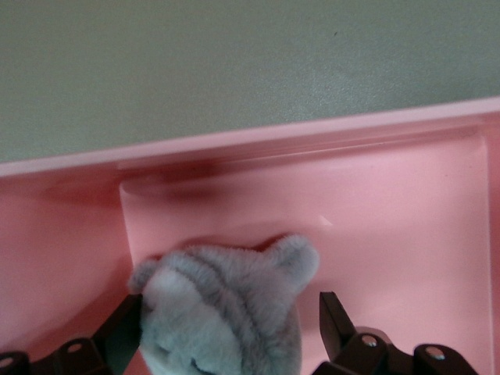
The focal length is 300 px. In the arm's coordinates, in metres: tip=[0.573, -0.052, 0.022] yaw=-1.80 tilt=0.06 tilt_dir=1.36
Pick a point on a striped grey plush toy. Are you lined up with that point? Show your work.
Striped grey plush toy: pixel (222, 308)
Spot straight below the gripper: (231, 298)
Offset right in the picture ≈ -0.004 m
Offset up in the picture ≈ 0.002 m
Picture right, in the arm's axes = (cos(yaw), sin(yaw)) = (cos(-1.80), sin(-1.80)) = (-0.227, -0.974)
Picture up, in the arm's axes = (-sin(yaw), cos(yaw)) = (0.974, -0.227)
Move = offset right × picture right + offset up × picture up = -0.004 × (-0.227, -0.974) + 0.002 × (0.974, -0.227) = (0.003, 0.003) m
Goal = tip + move = (0.573, -0.052) + (0.003, 0.003) = (0.576, -0.049) m
Distance to move = √(0.003² + 0.003²) = 0.004 m
Lined up (within 0.02 m)? 0.004 < 0.02, so yes
